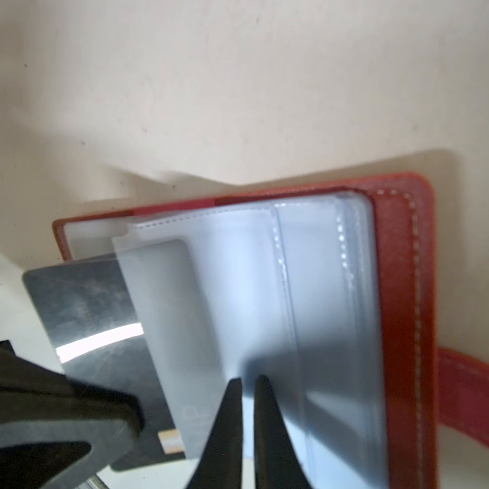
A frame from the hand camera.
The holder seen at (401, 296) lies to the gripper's right.
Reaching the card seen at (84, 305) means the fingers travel 6.1 centimeters to the left, 2.1 centimeters up and 1.9 centimeters forward.
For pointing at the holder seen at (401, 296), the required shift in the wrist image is up.
